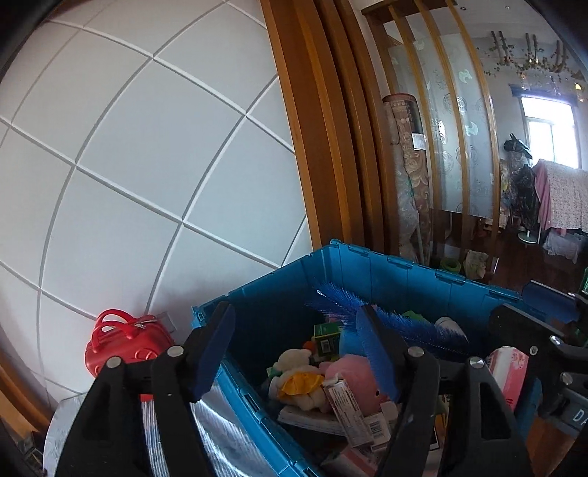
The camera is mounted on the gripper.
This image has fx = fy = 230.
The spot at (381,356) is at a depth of 8.0 cm.
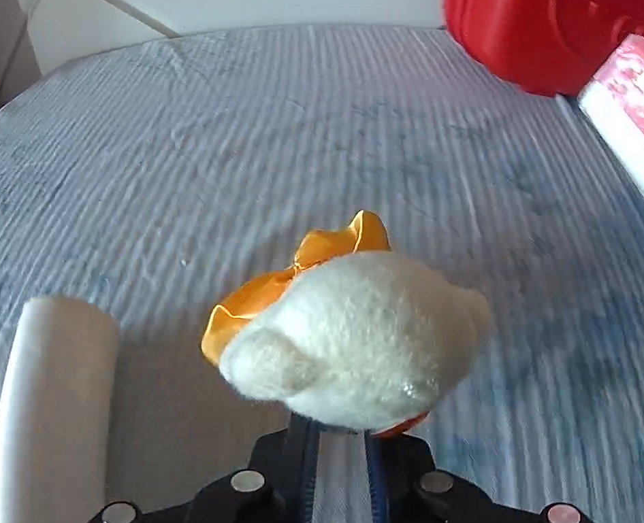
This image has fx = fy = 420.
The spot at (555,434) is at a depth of 14.9 cm.
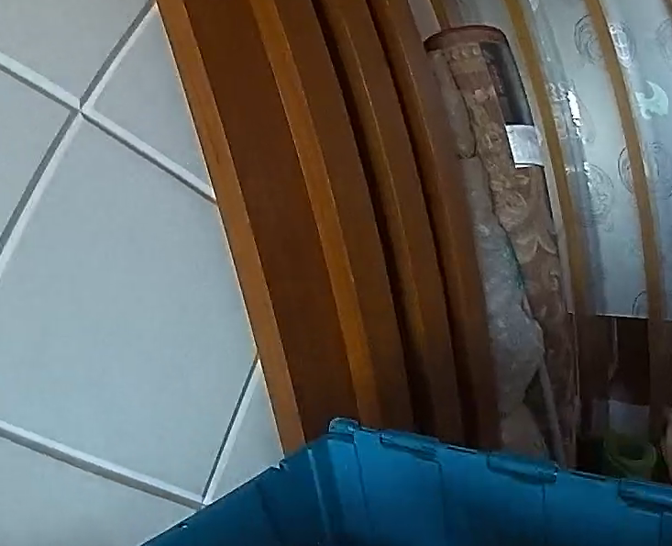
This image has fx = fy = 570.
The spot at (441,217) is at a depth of 100.0 cm.
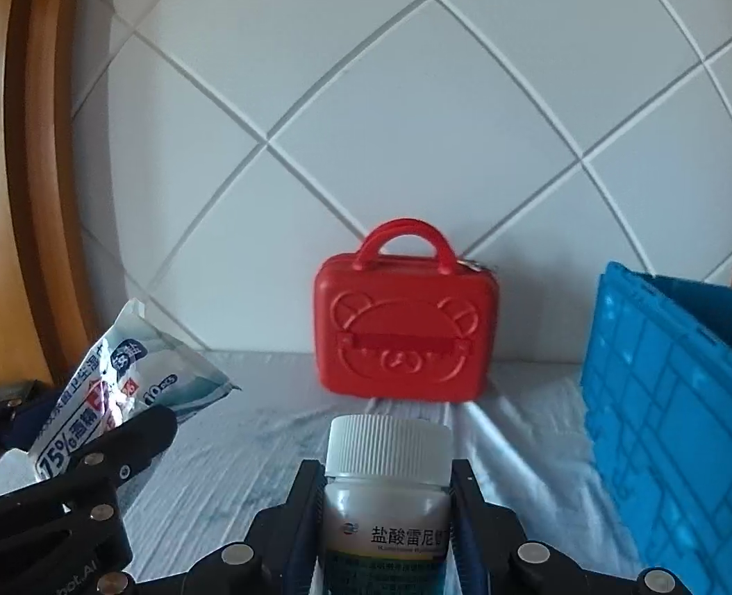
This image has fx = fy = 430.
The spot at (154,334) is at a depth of 16.5 cm.
